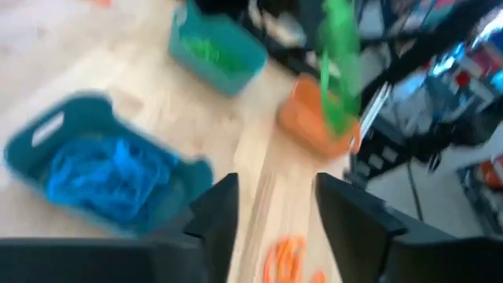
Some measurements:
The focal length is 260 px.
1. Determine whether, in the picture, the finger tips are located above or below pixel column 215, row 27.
below
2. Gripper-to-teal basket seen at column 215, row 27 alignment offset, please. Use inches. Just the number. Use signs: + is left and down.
3.1, -3.7
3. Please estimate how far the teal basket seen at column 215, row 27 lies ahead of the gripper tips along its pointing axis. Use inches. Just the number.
15.5
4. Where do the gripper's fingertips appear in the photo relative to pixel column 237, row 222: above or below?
above
